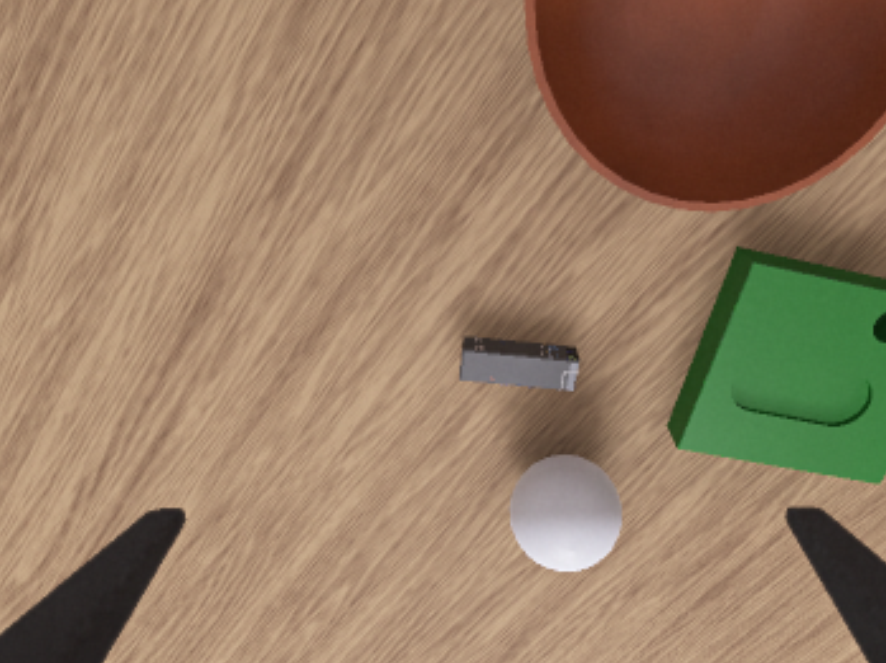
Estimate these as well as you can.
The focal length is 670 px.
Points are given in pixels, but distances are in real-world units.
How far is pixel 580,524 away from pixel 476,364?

Around 8.1 centimeters

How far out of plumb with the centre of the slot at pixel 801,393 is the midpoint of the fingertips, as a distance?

Around 15.5 centimeters

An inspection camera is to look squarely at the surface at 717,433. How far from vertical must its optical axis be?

Around 0°

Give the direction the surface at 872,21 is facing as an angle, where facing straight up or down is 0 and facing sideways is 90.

Around 62°

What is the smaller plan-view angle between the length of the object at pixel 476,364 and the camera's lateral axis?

Around 5°

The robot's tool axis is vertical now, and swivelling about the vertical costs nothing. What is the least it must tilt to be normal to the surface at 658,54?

Around 1°

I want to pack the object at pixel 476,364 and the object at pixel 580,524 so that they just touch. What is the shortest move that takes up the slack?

Around 3.3 centimeters

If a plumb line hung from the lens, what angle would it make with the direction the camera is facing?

Around 26°

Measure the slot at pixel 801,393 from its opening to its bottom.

Around 0.3 centimeters

